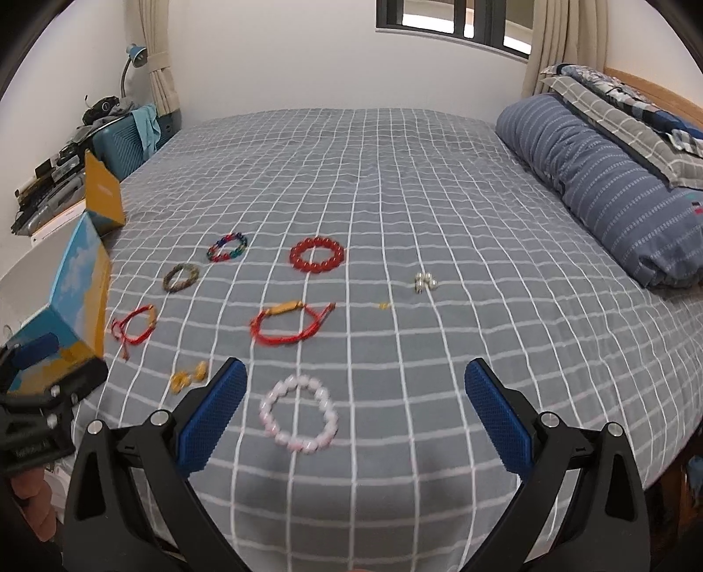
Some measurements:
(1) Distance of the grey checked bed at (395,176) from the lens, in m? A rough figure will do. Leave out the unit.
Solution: 0.60
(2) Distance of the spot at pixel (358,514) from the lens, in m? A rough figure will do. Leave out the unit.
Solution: 0.15
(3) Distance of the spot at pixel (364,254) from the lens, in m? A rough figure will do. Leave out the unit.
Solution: 0.37
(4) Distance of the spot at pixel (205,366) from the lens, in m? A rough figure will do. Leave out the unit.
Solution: 0.24
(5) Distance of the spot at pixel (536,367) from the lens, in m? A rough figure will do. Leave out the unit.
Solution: 0.24
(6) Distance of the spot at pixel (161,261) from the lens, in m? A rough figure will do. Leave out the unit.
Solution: 0.35
